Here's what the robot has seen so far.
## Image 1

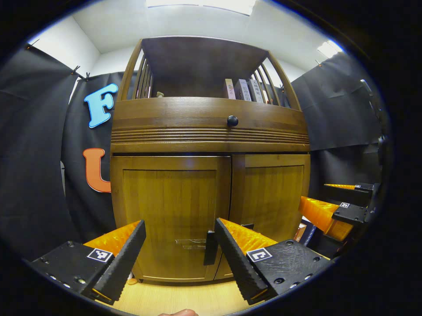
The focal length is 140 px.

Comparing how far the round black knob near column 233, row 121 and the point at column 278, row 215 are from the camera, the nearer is the round black knob near column 233, row 121.
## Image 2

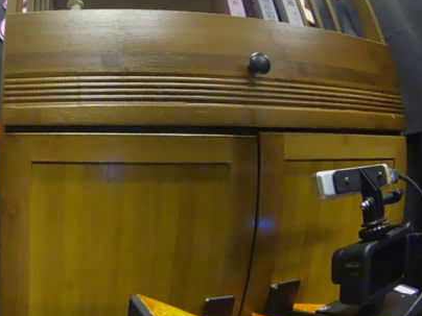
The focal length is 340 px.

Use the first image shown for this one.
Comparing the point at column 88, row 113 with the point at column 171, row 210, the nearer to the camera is the point at column 171, row 210.
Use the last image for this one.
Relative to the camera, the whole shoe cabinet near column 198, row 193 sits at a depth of 13.6 inches.
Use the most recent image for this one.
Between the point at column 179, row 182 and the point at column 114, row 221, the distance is 3.1 inches.
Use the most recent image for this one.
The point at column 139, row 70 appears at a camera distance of 12.5 inches.
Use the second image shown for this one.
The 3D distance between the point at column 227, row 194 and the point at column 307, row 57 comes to 8.4 inches.
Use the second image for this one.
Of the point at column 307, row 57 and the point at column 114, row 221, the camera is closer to the point at column 114, row 221.
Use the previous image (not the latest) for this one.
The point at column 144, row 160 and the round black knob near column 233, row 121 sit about 8.1 inches from each other.
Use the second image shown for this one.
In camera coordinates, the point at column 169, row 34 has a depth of 13.0 inches.
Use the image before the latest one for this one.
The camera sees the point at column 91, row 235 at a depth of 21.1 inches.
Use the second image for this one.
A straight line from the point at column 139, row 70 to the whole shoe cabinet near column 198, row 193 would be 6.0 inches long.
